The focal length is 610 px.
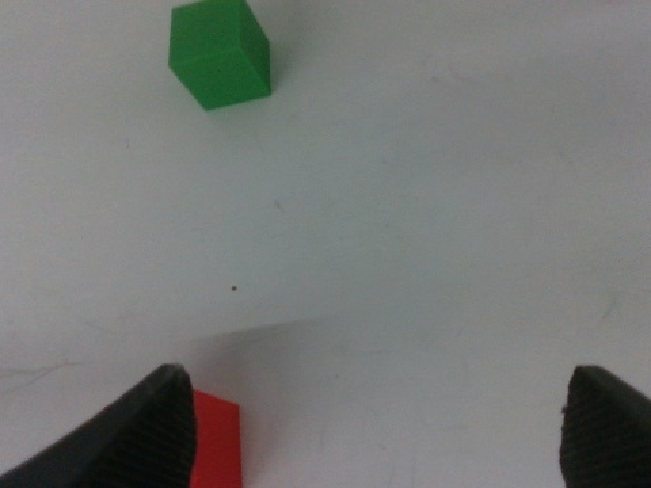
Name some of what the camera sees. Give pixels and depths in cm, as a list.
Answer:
- green cube (221, 53): 39.3 cm
- red cube (214, 443): 31.1 cm

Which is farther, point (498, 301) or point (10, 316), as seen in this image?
point (10, 316)

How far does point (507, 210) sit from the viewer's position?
34.4 cm

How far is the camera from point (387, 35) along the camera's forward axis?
42.5 centimetres

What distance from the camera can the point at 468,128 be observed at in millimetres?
374

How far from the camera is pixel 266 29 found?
0.464m

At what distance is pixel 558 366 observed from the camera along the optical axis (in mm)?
301

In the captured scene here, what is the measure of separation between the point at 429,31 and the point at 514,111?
0.090m

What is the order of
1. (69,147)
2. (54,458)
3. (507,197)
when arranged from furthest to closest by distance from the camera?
(69,147), (507,197), (54,458)

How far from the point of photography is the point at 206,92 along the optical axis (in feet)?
1.403

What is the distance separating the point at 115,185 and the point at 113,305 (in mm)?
94

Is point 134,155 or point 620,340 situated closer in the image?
point 620,340

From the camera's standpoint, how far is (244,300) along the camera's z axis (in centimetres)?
37.2

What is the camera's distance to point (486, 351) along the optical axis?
1.033 ft

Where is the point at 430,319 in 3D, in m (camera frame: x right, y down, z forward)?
(0.057, 0.041, 0.331)

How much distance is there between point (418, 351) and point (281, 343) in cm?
7.9

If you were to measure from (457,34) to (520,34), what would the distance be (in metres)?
0.040

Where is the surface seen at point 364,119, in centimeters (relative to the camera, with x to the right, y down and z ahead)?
(2.5, -8.1, 40.1)
